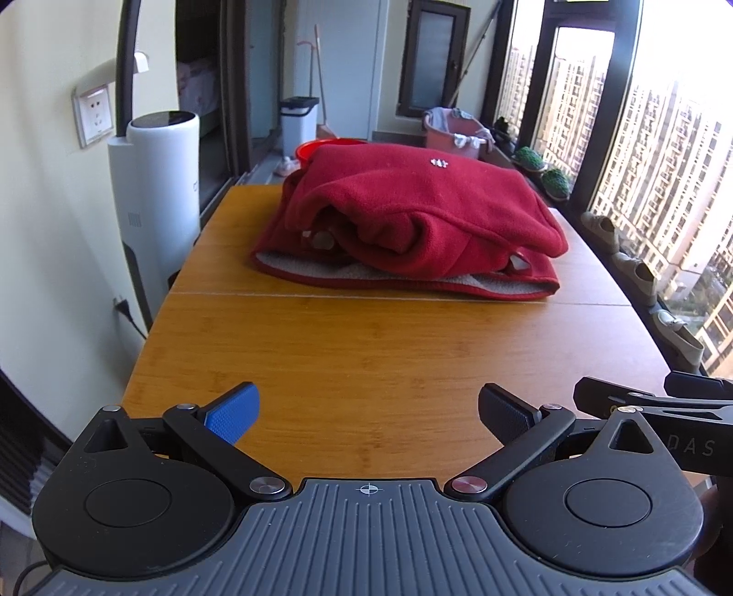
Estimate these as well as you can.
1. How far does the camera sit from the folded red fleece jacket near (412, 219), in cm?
29.8 cm
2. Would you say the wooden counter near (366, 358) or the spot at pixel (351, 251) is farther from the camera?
The spot at pixel (351, 251)
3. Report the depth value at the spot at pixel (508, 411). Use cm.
11.0 cm
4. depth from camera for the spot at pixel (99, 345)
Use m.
0.516 m
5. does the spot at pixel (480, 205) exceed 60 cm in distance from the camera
Nope
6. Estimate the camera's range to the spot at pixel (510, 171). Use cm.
39.9 cm
